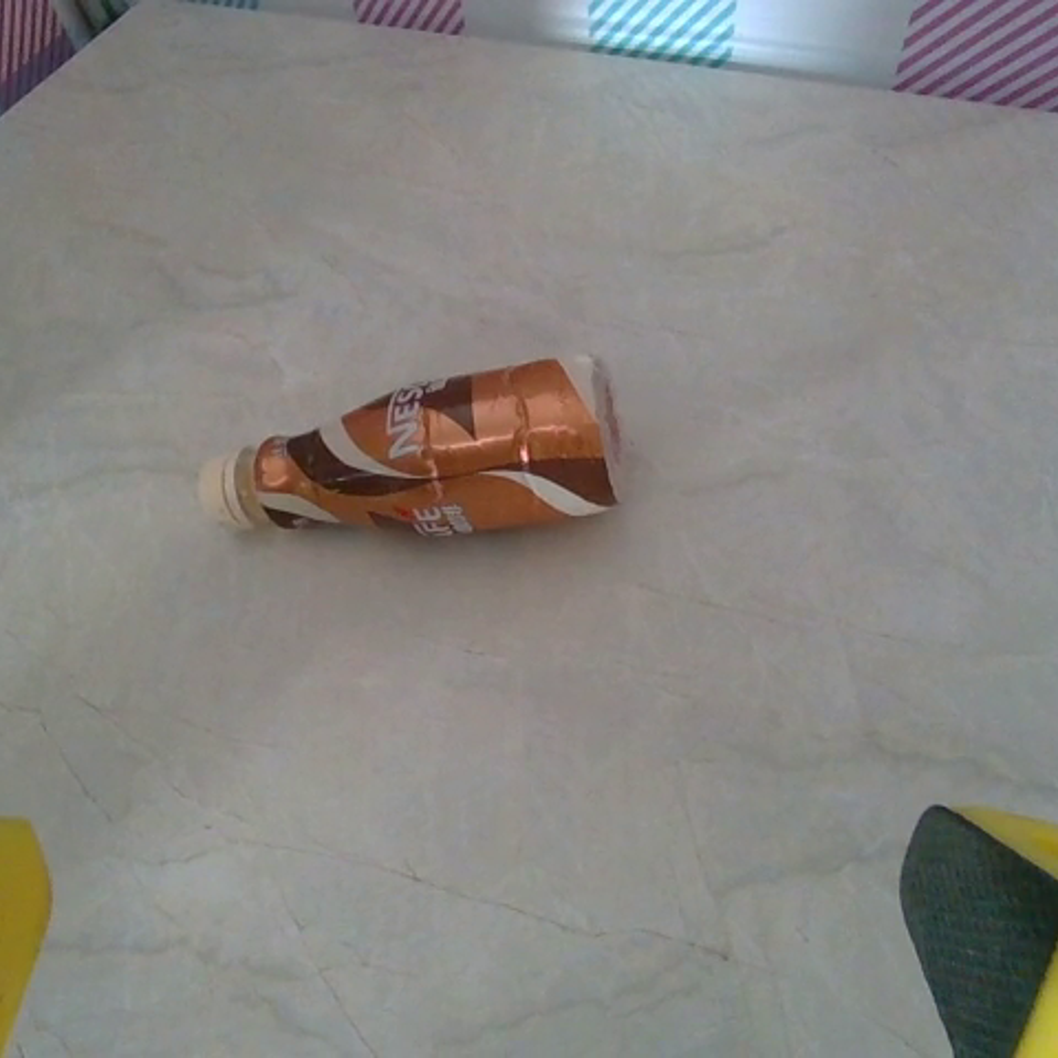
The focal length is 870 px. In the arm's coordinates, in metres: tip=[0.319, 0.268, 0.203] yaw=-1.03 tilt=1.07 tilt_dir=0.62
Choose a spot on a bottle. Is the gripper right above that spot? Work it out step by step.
Bottle: pixel (512, 446)
Going straight down, the gripper lands at: (576, 1027)
Gap right in the picture ≈ -0.006 m
Gap up in the picture ≈ 0.167 m
Picture right, in the arm's axes = (cos(yaw), sin(yaw)) = (cos(-1.03), sin(-1.03)) = (0.515, -0.857)
Picture up, in the arm's axes = (-sin(yaw), cos(yaw)) = (0.857, 0.515)
Move = gap right × picture right + gap up × picture up = -0.006 × (0.515, -0.857) + 0.167 × (0.857, 0.515) = (0.140, 0.091) m
Goal = tip + move = (0.319, 0.268) + (0.140, 0.091) = (0.459, 0.359) m
Distance to move = √(0.140² + 0.091²) = 0.167 m
Lined up (within 0.02 m)? 0.167 ≥ 0.02, so no
